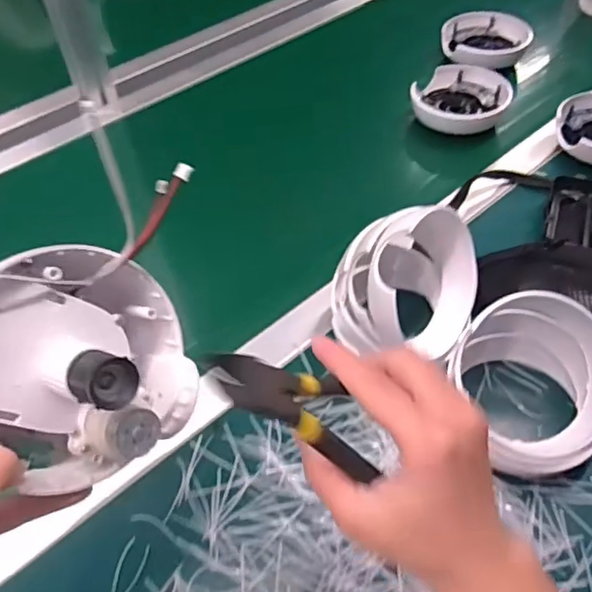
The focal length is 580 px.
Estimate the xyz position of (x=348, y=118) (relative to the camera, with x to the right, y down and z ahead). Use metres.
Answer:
(0.101, -0.342, 1.108)

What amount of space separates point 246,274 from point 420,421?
0.925 m

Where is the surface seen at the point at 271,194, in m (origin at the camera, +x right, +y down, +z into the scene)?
(-0.048, -0.201, 1.142)

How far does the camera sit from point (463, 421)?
24.7 cm

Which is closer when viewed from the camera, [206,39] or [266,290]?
[206,39]

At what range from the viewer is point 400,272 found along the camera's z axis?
541 millimetres

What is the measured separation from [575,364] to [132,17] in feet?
3.749

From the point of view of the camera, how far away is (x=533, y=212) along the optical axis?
60.2 cm

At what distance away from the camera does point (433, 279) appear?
527mm

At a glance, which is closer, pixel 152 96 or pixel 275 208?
pixel 152 96

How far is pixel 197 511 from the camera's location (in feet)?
1.374

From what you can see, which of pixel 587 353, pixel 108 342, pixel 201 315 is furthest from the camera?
pixel 201 315

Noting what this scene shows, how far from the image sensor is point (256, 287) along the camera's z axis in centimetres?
115.7

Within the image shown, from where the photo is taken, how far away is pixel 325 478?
0.258 meters

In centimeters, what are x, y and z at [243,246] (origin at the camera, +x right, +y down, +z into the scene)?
(-10.4, -9.8, 114.8)

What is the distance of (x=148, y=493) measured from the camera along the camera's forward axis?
43.2 cm

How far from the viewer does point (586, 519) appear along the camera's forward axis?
40.9cm

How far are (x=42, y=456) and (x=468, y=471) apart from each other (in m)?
0.205

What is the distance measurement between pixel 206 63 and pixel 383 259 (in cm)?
50.6

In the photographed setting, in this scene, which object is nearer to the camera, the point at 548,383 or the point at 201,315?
the point at 548,383

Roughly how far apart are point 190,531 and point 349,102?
89.1 cm

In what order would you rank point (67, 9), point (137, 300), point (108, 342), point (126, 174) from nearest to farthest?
point (108, 342)
point (137, 300)
point (67, 9)
point (126, 174)

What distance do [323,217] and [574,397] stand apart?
75.2cm
